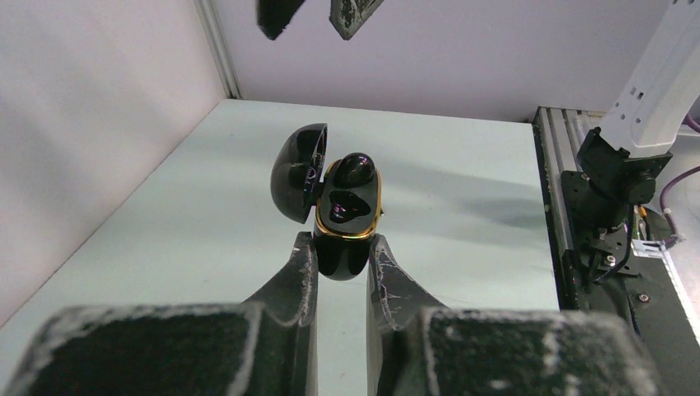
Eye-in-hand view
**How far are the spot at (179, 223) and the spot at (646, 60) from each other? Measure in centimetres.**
66.0 cm

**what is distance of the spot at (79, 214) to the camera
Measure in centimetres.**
56.3 cm

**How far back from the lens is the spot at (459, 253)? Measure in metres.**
0.506 m

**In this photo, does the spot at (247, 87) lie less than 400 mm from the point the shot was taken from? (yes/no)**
no

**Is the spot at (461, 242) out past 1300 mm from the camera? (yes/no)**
no

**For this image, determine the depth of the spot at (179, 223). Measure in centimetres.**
58.3 cm

